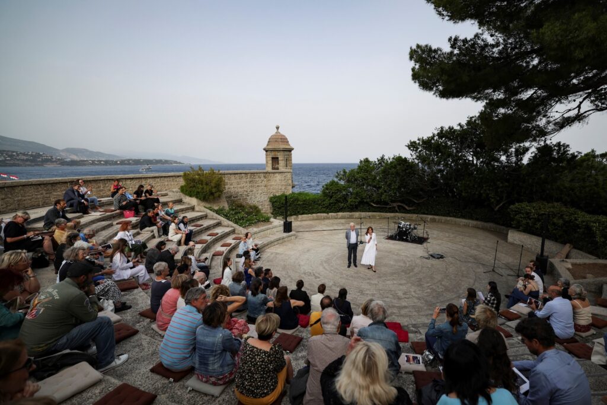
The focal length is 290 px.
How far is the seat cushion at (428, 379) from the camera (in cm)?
368.8
